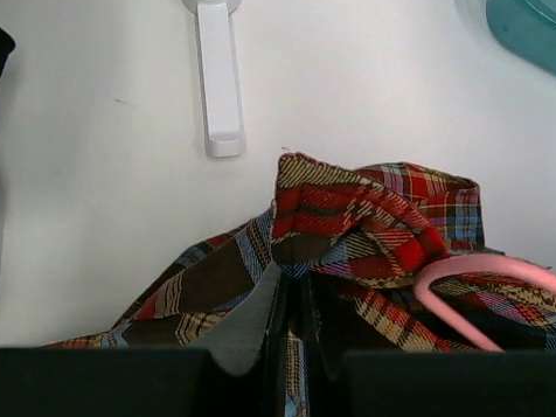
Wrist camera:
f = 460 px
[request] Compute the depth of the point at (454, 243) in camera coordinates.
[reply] 0.427 m
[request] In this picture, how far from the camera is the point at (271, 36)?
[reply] 0.469 m
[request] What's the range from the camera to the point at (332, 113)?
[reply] 0.454 m
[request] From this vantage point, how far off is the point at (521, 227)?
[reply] 0.450 m
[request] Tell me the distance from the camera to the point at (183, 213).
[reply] 0.407 m
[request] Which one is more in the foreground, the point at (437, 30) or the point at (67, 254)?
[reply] the point at (67, 254)
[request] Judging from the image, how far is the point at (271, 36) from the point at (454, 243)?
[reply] 0.277 m
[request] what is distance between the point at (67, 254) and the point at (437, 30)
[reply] 0.442 m
